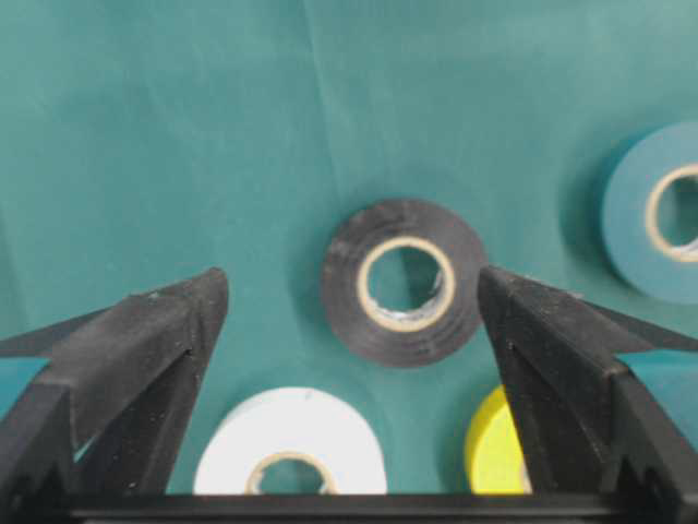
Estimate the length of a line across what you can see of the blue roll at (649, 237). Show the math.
Real size ≈ 6.2 cm
Edge pixels: (649, 135), (649, 294)
Apparent size = 294 - 135 = 159 px
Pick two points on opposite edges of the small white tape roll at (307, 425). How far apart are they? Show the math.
Real size ≈ 6.8 cm
Edge pixels: (211, 441), (377, 441)
Apparent size = 377 - 211 = 166 px
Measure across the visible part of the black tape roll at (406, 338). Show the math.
Real size ≈ 6.6 cm
Edge pixels: (394, 366), (410, 200)
Apparent size = sqrt((410 - 394)^2 + (366 - 200)^2) = 167 px
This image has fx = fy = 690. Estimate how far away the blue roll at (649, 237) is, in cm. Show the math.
Depth = focal length * real size / apparent size = 690 * 6.2 / 159 = 26.9 cm
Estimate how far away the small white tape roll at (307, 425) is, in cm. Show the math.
Depth = focal length * real size / apparent size = 690 * 6.8 / 166 = 28.3 cm
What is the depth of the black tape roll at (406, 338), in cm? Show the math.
Depth = focal length * real size / apparent size = 690 * 6.6 / 167 = 27.3 cm
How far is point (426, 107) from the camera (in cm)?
28.5
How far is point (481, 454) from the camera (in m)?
0.280
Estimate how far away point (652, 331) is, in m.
0.114
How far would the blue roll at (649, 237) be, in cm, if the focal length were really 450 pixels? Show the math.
Depth = focal length * real size / apparent size = 450 * 6.2 / 159 = 17.5 cm
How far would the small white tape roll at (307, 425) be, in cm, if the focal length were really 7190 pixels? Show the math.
Depth = focal length * real size / apparent size = 7190 * 6.8 / 166 = 294.5 cm
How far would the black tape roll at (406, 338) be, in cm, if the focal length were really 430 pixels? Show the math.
Depth = focal length * real size / apparent size = 430 * 6.6 / 167 = 17.0 cm
